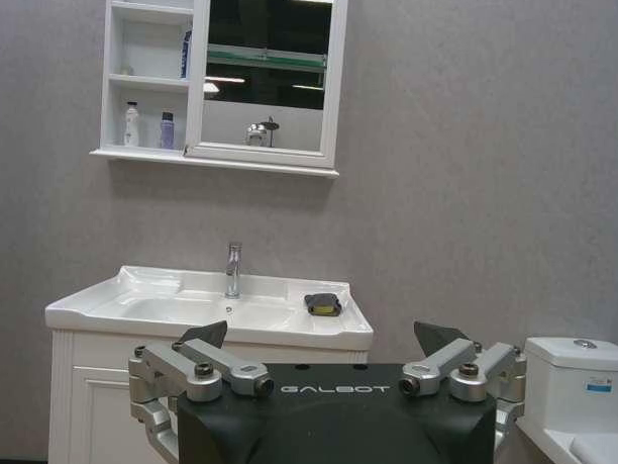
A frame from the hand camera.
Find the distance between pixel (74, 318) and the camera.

85.8 centimeters

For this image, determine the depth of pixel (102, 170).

125.4 centimeters

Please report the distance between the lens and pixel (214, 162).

116.3 centimeters

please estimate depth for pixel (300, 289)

126.9 centimeters

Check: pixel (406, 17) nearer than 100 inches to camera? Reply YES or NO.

YES

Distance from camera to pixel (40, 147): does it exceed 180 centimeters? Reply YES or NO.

NO

